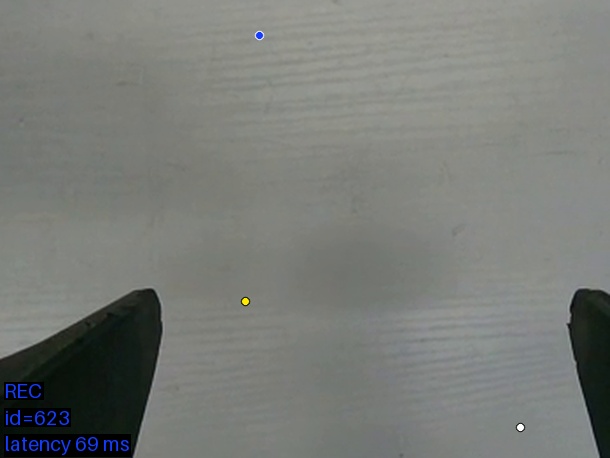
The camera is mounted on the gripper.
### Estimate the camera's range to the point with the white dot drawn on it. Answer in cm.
25.1

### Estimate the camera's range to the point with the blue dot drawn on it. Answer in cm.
24.4

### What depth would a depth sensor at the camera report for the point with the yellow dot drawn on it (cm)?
25.1

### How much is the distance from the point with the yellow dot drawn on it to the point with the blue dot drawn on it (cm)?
9.5

